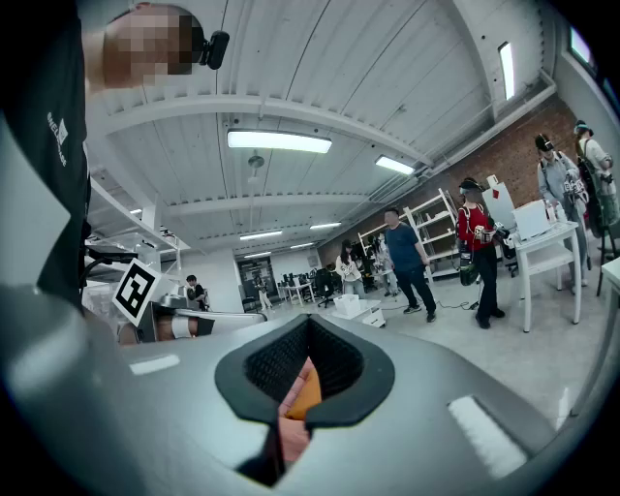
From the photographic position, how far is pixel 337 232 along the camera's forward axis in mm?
5845

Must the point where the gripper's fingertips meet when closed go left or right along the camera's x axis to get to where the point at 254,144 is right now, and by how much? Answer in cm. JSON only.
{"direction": "left", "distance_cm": 58.8}

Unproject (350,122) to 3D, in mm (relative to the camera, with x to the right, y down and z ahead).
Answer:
(521, -1561, 1567)

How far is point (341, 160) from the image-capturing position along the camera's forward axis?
249.9 centimetres

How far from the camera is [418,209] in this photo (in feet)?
10.264

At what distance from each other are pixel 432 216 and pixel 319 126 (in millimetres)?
3503

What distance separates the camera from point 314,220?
16.885 feet

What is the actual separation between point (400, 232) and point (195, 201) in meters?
3.595

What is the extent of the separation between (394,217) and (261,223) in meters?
3.538

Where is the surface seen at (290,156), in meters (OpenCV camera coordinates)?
(-0.321, -1.366, 2.135)

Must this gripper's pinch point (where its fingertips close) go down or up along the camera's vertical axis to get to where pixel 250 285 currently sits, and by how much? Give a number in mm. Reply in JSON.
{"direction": "down", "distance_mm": 1463}

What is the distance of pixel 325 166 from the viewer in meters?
2.572

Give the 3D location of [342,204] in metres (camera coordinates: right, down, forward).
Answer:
(1.007, -1.161, 4.449)

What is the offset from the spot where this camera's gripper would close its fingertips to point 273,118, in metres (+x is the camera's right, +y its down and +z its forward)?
(-0.433, -1.537, 1.321)

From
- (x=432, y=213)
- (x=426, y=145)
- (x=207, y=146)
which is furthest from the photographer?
(x=432, y=213)

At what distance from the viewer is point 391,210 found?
2051mm

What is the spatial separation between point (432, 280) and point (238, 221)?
5193 mm

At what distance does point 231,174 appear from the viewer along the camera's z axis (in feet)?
6.952

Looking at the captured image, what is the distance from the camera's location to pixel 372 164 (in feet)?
9.118

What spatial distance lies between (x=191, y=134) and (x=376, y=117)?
248.6 cm

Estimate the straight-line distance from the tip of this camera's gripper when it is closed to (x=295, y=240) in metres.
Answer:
5.446

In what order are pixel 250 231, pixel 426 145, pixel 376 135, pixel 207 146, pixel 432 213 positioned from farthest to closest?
pixel 250 231, pixel 432 213, pixel 426 145, pixel 376 135, pixel 207 146

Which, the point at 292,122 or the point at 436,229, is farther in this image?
the point at 436,229

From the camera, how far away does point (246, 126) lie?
55.35 inches

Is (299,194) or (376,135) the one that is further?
(299,194)

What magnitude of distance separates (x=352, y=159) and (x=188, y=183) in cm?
294.1

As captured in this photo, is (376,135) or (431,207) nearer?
(376,135)
